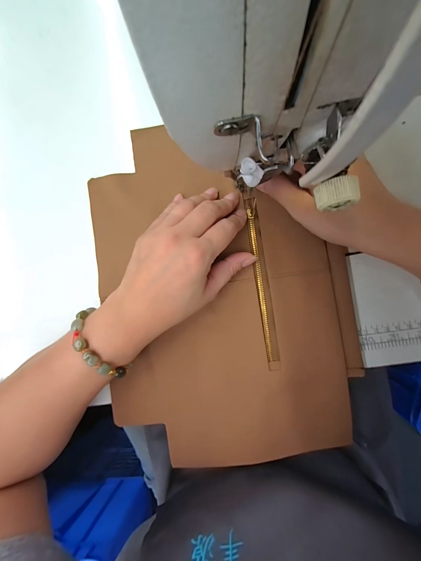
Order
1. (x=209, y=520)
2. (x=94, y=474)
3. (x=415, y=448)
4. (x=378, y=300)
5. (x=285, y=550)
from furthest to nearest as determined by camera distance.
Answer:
1. (x=415, y=448)
2. (x=94, y=474)
3. (x=378, y=300)
4. (x=209, y=520)
5. (x=285, y=550)

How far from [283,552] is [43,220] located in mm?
474

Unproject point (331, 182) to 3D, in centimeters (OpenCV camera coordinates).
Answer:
(5.9, -4.8, 11.7)

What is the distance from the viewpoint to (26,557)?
17.1cm

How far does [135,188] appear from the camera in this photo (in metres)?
0.26

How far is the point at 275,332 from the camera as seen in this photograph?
237 mm

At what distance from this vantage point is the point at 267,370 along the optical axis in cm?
23.6

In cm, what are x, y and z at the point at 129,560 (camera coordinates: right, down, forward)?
(-6.8, 23.4, 20.0)

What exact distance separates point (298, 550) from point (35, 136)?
1.803ft

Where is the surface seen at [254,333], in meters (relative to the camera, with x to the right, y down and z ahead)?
(0.044, 0.054, 0.240)

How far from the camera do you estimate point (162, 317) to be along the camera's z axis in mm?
208

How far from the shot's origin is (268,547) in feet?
0.59

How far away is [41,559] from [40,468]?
0.06 meters

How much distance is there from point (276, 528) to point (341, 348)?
0.16 meters

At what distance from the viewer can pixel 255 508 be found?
0.20 metres

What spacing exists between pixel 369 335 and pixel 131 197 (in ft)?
0.92

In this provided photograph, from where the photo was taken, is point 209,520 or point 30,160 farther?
point 30,160

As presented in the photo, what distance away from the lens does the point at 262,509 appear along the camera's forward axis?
20.1 centimetres

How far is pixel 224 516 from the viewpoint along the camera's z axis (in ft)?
0.65

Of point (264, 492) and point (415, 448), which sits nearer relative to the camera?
point (264, 492)

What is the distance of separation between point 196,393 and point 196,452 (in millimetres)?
56

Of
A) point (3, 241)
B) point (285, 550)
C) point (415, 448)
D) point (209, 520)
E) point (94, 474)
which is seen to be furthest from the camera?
point (415, 448)

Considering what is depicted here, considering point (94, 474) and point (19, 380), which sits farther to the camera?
point (94, 474)
